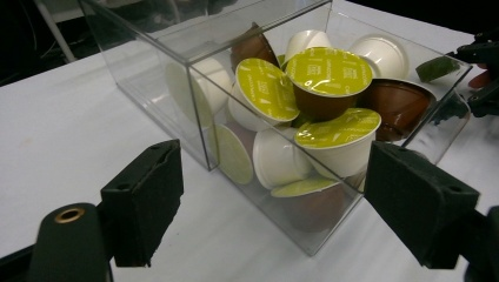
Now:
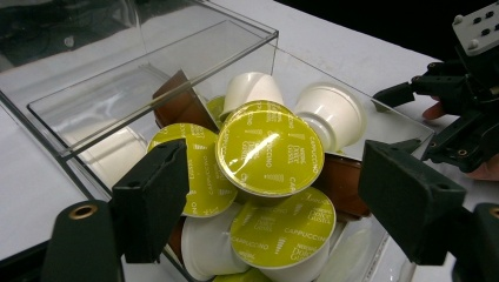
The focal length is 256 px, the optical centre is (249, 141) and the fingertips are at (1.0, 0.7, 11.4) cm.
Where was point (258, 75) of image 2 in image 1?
[315, 32]
